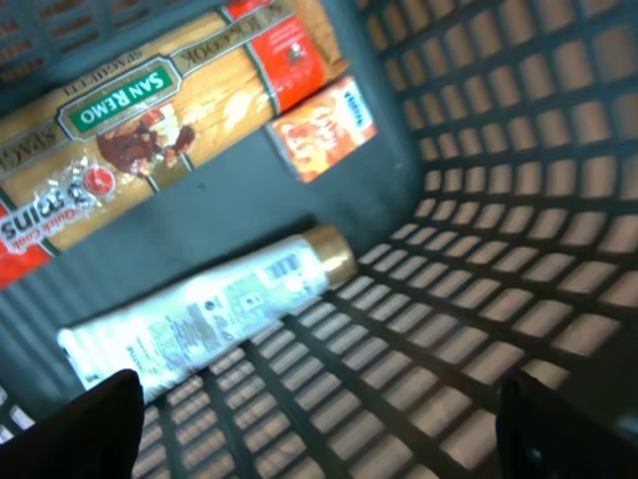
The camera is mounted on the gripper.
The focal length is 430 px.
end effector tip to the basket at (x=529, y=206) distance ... 24.7 centimetres.
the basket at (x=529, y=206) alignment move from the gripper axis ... 14.4 centimetres right / 3.4 centimetres down.
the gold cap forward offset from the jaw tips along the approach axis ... 22.6 centimetres.
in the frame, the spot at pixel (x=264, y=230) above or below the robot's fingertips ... Above.
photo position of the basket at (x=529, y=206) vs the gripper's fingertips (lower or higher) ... Higher.
